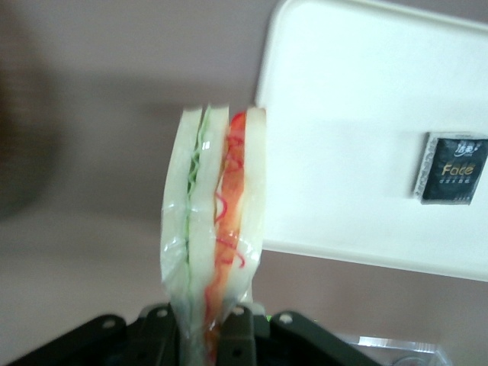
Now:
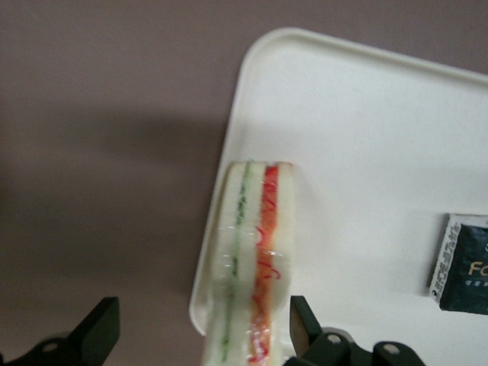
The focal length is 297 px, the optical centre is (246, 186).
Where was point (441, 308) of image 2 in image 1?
[422, 203]
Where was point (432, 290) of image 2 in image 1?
[415, 192]
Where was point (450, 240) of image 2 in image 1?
[429, 152]
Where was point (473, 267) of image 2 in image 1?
[445, 169]
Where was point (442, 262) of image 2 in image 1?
[423, 170]
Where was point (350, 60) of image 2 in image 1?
[356, 11]
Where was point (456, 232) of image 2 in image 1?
[434, 145]
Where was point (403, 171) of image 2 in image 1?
[396, 101]
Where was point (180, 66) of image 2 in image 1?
[219, 23]
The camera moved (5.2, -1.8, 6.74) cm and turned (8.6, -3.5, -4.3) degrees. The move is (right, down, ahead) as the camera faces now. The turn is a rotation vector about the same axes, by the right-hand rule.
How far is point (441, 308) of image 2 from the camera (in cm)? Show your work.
In image 1: (422, 203)
Lens distortion: small
Corrected for the turn = (422, 203) rotated by (-8.6, 3.5, 4.3) degrees = (449, 265)
Shift in y = 265 - 308 = -43 px
Pixels from centre = 265 - 186 = 79 px
Depth = (focal length * move down - pixels from centre * move ahead) / shift = (297 * (-1.8) - 79 * 6.74) / (-43) = (-534.6 - 532.46) / (-43) = -1067.06 / (-43) = 24.8 cm
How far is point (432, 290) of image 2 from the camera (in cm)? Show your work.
In image 1: (415, 192)
Lens distortion: small
Corrected for the turn = (415, 192) rotated by (-8.6, 3.5, 4.3) degrees = (441, 252)
Shift in y = 252 - 290 = -38 px
Pixels from centre = 252 - 186 = 66 px
Depth = (focal length * move down - pixels from centre * move ahead) / shift = (297 * (-1.8) - 66 * 6.74) / (-38) = (-534.6 - 444.84) / (-38) = -979.44 / (-38) = 25.8 cm
